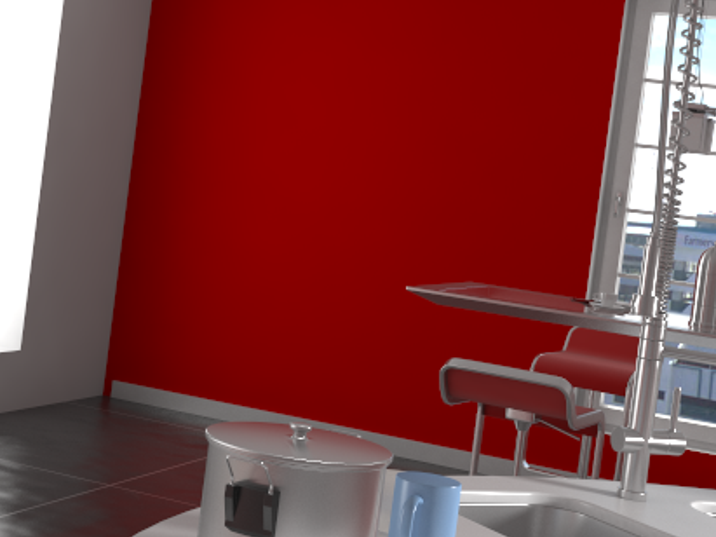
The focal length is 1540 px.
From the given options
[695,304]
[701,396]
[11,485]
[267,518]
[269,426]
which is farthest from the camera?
[701,396]

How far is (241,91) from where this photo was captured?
8026 millimetres

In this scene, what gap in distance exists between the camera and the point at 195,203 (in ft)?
26.6

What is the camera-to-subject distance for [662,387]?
293 inches

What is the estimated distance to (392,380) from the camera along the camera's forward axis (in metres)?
7.77

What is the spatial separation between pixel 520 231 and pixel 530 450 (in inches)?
41.3

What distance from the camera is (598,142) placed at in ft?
24.3

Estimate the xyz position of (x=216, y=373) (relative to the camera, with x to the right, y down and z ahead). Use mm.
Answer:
(-740, 551, 8089)

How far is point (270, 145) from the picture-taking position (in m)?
7.97

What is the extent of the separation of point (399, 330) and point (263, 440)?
20.4 ft

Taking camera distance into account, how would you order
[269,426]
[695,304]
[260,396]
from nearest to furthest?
[269,426] < [695,304] < [260,396]

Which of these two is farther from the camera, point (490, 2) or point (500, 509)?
point (490, 2)

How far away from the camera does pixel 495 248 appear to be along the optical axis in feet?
24.9

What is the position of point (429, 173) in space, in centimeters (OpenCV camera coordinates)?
(35, -47, 769)

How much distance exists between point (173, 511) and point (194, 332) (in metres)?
2.34

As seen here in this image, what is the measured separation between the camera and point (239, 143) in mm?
8028

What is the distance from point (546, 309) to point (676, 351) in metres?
2.53

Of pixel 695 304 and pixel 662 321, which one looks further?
pixel 695 304

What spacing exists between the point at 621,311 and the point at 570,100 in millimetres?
2202

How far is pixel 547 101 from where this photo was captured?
295 inches

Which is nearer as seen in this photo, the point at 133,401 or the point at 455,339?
the point at 455,339

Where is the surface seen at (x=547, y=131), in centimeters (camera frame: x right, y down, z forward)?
(90, -66, 749)

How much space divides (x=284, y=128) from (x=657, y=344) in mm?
5468
